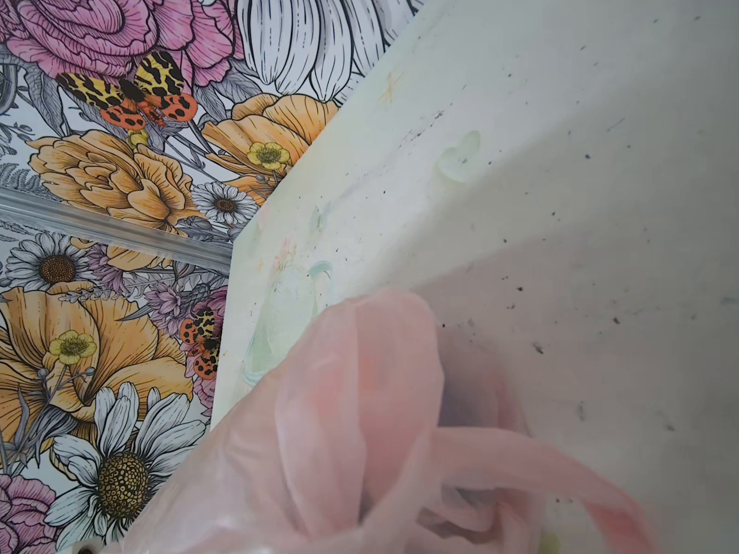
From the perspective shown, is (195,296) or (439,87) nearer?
(439,87)

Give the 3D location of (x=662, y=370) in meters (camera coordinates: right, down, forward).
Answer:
(0.111, 0.034, 0.130)

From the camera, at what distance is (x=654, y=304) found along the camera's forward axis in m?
0.136

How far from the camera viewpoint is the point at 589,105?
0.174 meters

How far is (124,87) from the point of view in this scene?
0.362 metres

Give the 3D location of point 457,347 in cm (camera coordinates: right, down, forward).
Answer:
(5.3, 4.2, 19.9)

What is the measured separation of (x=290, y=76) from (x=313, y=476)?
0.394 meters

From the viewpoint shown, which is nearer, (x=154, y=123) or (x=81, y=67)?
(x=81, y=67)

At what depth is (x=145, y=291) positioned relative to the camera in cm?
62.6

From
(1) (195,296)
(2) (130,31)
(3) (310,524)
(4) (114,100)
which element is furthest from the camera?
(1) (195,296)

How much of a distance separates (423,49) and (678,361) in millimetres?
278

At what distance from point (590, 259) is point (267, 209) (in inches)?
19.77

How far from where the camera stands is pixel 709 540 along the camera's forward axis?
0.111 meters

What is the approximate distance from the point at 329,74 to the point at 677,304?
0.367 metres

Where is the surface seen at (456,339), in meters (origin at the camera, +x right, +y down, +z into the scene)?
(0.053, 0.038, 0.201)

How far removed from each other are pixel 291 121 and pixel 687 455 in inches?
17.73

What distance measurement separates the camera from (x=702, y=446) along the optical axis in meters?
0.118

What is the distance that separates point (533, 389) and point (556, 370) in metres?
0.014

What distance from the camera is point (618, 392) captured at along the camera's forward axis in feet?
0.450

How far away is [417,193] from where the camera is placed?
0.257 meters

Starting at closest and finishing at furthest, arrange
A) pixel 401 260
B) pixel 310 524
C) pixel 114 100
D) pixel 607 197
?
pixel 310 524, pixel 607 197, pixel 401 260, pixel 114 100

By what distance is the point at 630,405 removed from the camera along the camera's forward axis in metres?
0.134

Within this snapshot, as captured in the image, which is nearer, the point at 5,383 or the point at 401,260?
the point at 401,260
